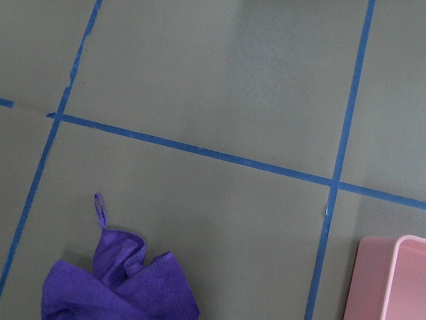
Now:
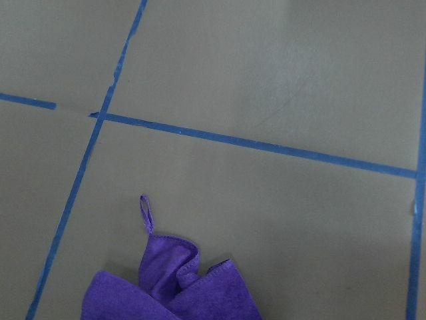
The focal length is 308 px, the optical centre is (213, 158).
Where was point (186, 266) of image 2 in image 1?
[133, 257]
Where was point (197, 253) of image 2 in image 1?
[143, 245]
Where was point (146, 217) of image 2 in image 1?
[99, 214]
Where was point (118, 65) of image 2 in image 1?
[74, 65]
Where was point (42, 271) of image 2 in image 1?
[7, 258]
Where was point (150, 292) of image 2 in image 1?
[101, 279]
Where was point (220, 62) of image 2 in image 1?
[171, 69]
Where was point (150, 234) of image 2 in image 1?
[103, 228]
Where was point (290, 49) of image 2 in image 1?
[236, 61]
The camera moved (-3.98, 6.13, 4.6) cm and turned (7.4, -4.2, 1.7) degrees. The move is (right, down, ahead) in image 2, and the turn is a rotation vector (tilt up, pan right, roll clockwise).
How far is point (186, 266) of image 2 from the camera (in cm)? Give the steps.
Match in image 1: (133, 257)
Lens distortion: small
Corrected for the turn = (133, 257) rotated by (-7.4, 4.2, -1.7) degrees = (157, 303)
Parallax in y = 303 - 266 = 37 px
Pixels from centre = 303 - 158 = 145 px
Depth = (focal length * move down - pixels from centre * move ahead) / parallax = (308 * 6.13 - 145 * 4.6) / 37 = (1888.04 - 667) / 37 = 1221.04 / 37 = 33.0 cm
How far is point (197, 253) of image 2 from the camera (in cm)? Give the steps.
Match in image 1: (143, 245)
Lens distortion: small
Corrected for the turn = (143, 245) rotated by (-7.4, 4.2, -1.7) degrees = (167, 290)
Parallax in y = 290 - 253 = 37 px
Pixels from centre = 290 - 158 = 132 px
Depth = (focal length * move down - pixels from centre * move ahead) / parallax = (308 * 6.13 - 132 * 4.6) / 37 = (1888.04 - 607.2) / 37 = 1280.84 / 37 = 34.6 cm
